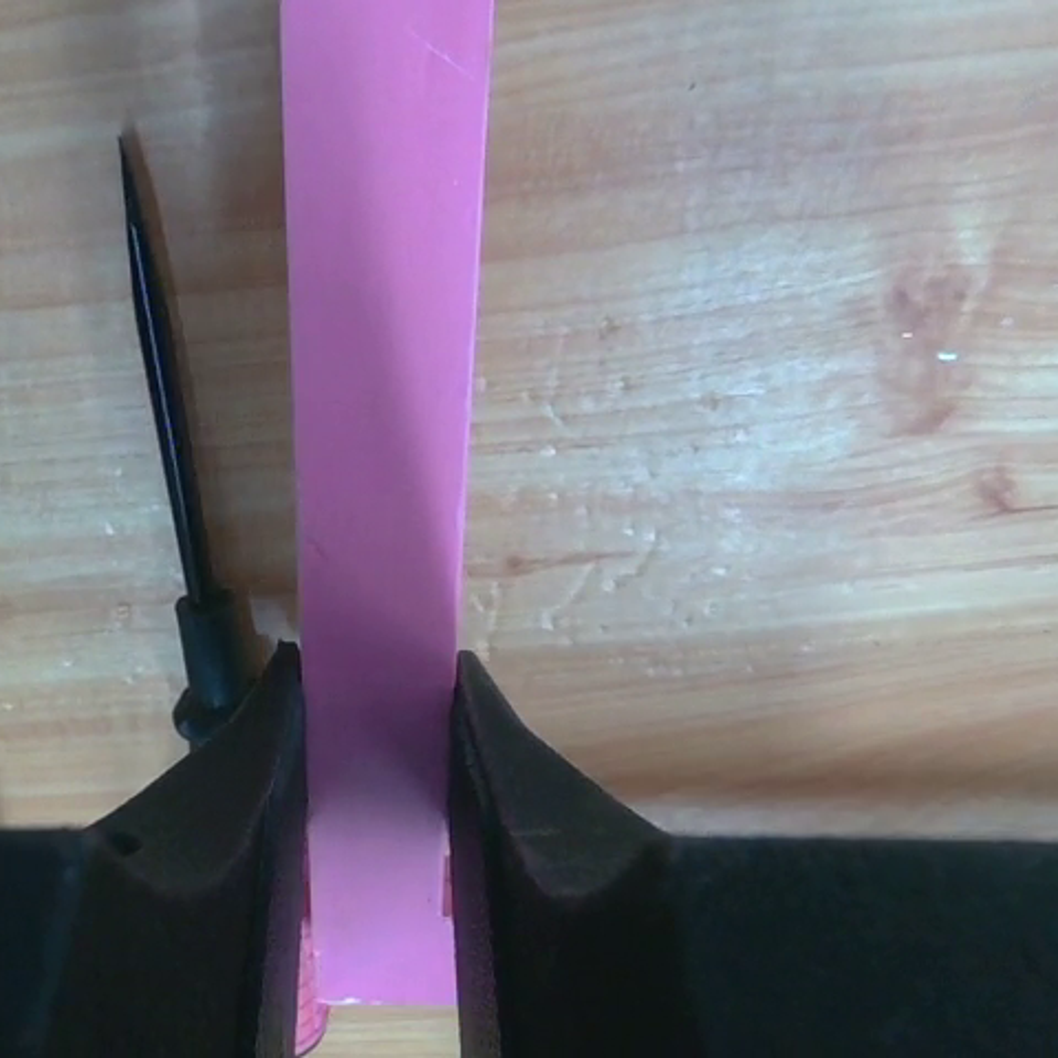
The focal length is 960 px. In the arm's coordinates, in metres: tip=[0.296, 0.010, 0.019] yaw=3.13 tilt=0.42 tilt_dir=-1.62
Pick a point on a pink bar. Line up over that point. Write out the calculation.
Pink bar: pixel (384, 56)
Going straight down, the gripper lands at: (386, 657)
Offset right in the image ≈ -0.001 m
Offset up in the image ≈ 0.084 m
Image right, in the arm's axes = (cos(yaw), sin(yaw)) = (cos(3.13), sin(3.13)) = (-1.000, 0.012)
Image up, in the arm's axes = (-sin(yaw), cos(yaw)) = (-0.012, -1.000)
Move = offset right · image right + offset up · image up = -0.001 · (-1.000, 0.012) + 0.084 · (-0.012, -1.000) = (0.000, -0.084) m
New position = tip + move = (0.296, 0.010) + (0.000, -0.084) = (0.296, -0.074) m
Distance to move = √(0.000² + (-0.084)²) = 0.084 m
Already lined up (within 0.02 m)? 0.084 ≥ 0.02, so no
